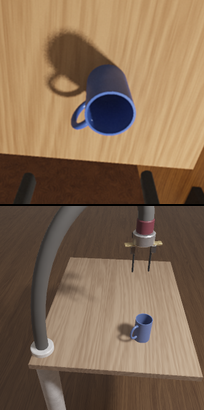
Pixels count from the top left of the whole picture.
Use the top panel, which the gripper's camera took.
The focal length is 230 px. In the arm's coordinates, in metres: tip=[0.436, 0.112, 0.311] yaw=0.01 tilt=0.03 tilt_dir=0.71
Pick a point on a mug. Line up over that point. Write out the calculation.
Mug: pixel (106, 107)
Going straight down, the gripper lands at: (92, 42)
Error right in the image: about 0.018 m
Error up in the image: about -0.100 m
Image right, in the arm's axes = (cos(yaw), sin(yaw)) = (cos(0.01), sin(0.01)) = (1.000, 0.010)
Image up, in the arm's axes = (-sin(yaw), cos(yaw)) = (-0.010, 1.000)
Move = error right * image right + error up * image up = 0.018 * (1.000, 0.010) + (-0.100) * (-0.010, 1.000) = (0.019, -0.100) m
Target = tip + move = (0.436, 0.112) + (0.019, -0.100) = (0.455, 0.012) m
Length of the move = sqrt(0.019^2 + (-0.100)^2) = 0.102 m
Lined up before the move (within 0.02 m)? 0.102 >= 0.02, so no
